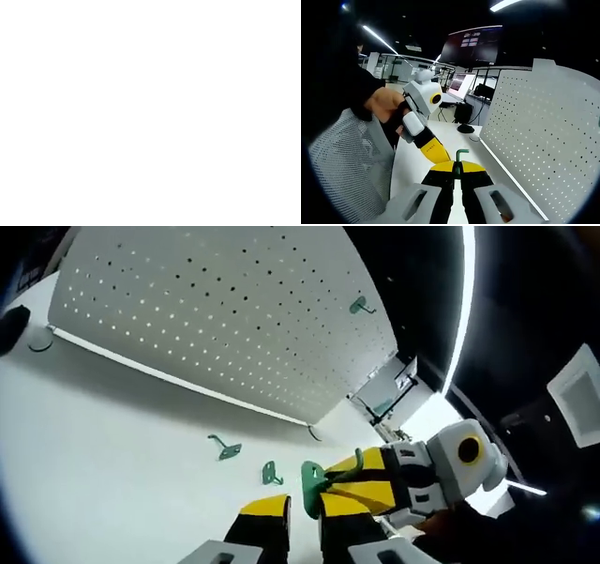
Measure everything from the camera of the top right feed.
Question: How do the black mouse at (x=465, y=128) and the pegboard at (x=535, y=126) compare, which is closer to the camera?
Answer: pegboard

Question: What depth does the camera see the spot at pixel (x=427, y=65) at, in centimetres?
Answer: 522.7

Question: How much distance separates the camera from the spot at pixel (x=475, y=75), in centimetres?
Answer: 68.3

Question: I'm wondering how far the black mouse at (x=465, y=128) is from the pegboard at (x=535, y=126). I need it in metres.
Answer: 0.379

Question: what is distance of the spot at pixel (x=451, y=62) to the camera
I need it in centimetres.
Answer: 77.5

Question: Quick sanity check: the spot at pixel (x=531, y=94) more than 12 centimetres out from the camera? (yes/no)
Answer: yes

